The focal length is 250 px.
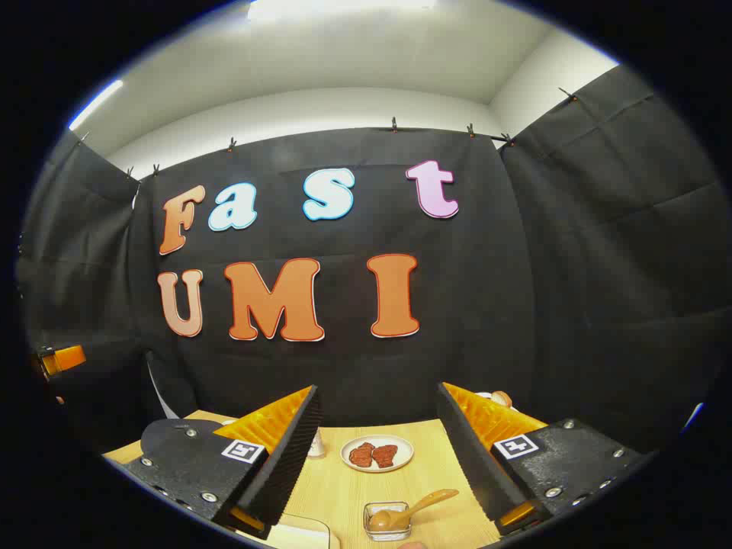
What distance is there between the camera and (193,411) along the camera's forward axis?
0.83 metres

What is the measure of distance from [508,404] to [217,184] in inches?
52.68

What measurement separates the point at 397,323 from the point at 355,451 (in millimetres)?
504

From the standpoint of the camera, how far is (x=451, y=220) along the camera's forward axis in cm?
85.5

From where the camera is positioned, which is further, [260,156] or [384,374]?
[260,156]

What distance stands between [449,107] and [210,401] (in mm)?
2389

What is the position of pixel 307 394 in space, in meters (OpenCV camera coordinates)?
(-0.037, 0.084, 0.131)

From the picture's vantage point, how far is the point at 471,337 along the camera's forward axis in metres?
0.80

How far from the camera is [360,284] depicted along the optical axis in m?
0.82

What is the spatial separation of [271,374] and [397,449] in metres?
0.54

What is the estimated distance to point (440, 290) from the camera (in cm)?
82.4

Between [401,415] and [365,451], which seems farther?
[401,415]

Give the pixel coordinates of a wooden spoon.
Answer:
(386, 521)

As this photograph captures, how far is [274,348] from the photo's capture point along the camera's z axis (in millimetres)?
797

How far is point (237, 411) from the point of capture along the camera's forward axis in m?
0.78

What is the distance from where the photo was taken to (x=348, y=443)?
0.57 meters

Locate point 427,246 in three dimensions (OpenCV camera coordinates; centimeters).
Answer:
(21.6, -11.2, 84.2)
